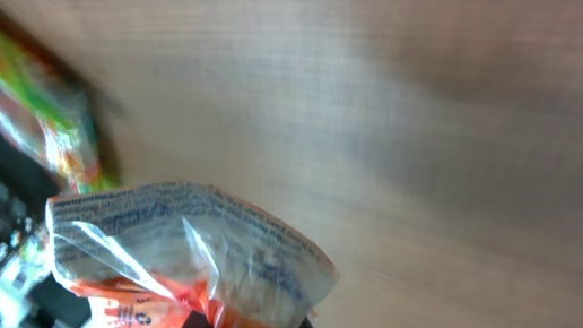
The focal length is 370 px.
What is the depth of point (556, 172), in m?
0.103
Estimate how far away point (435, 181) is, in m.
0.128
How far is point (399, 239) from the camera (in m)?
0.160
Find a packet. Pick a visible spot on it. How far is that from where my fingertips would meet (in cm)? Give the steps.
Where the fingertips would meet: pixel (251, 309), depth: about 9.5 cm
Packet: pixel (168, 249), depth: about 8.2 cm
Forward = object depth - fingertip depth = 8.2 - 9.5 = -1.3 cm
Right of the fingertips: about -1.8 cm
Down from the fingertips: about -1.8 cm
Total distance = sqrt(forward^2 + right^2 + down^2) = sqrt((-1.3)^2 + (-1.8)^2 + (-1.8)^2) = 2.9 cm
